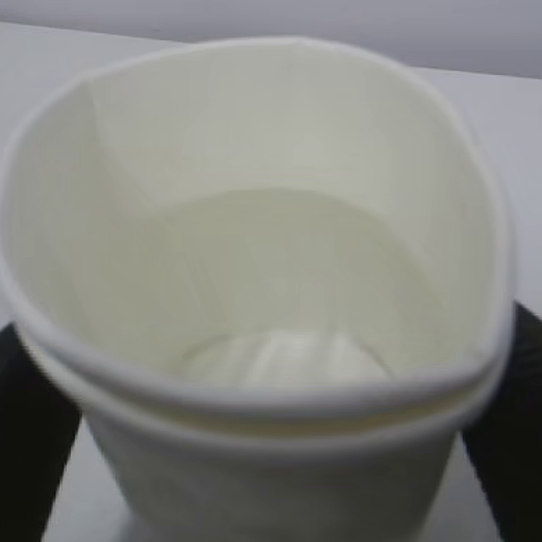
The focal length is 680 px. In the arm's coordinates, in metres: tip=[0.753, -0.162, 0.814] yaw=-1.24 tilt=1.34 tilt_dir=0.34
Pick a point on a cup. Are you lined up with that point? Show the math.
Cup: pixel (238, 373)
Where the gripper would land if lowered vertically: (280, 472)
Offset right in the picture ≈ -0.009 m
Offset up in the picture ≈ 0.019 m
Picture right, in the arm's axes = (cos(yaw), sin(yaw)) = (cos(-1.24), sin(-1.24)) = (0.325, -0.946)
Picture up, in the arm's axes = (-sin(yaw), cos(yaw)) = (0.946, 0.325)
Move = offset right × picture right + offset up × picture up = -0.009 × (0.325, -0.946) + 0.019 × (0.946, 0.325) = (0.015, 0.015) m
Target = tip + move = (0.753, -0.162) + (0.015, 0.015) = (0.768, -0.147) m
Distance to move = √(0.015² + 0.015²) = 0.021 m
Lined up (within 0.02 m)? 0.021 ≥ 0.02, so no
